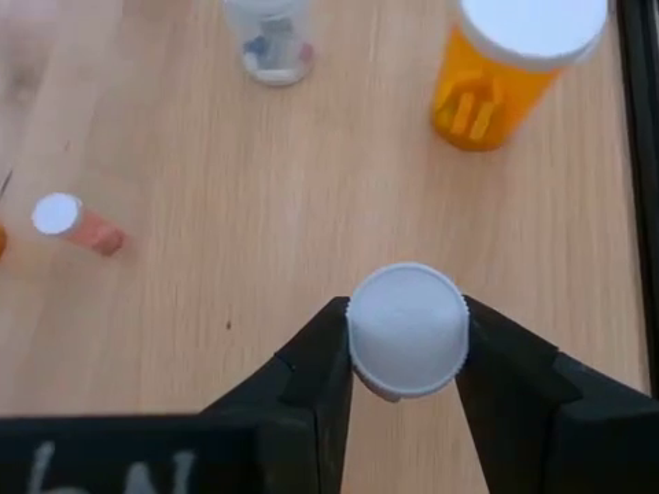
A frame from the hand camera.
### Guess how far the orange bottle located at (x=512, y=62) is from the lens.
13.3 centimeters.

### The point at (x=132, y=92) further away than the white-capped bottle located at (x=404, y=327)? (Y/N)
Y.

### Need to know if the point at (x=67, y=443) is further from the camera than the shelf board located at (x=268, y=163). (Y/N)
N.

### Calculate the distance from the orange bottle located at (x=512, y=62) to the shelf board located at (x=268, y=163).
23.5 centimeters.

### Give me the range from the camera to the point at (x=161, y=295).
32.0 centimeters.

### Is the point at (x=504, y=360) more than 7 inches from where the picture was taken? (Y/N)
N.

